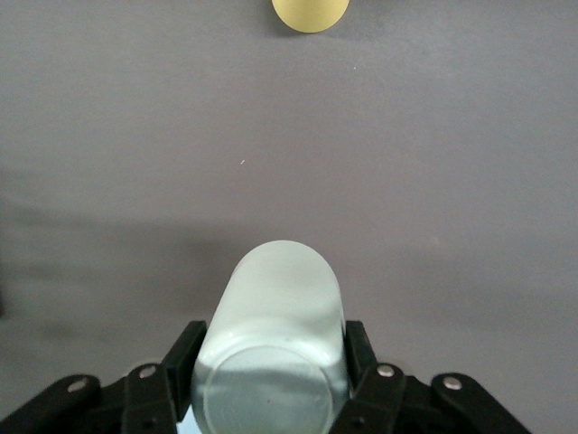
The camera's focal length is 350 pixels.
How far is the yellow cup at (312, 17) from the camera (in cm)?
33.9
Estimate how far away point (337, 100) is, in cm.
36.1
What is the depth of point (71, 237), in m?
0.406
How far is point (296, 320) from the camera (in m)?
0.125
